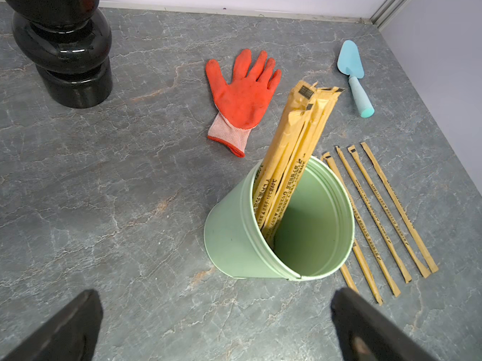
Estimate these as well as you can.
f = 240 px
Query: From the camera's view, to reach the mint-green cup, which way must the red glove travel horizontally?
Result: Right.
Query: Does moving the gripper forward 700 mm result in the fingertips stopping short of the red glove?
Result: Nope.
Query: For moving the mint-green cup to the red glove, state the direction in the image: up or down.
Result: Up.
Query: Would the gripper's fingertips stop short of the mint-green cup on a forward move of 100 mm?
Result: Yep.
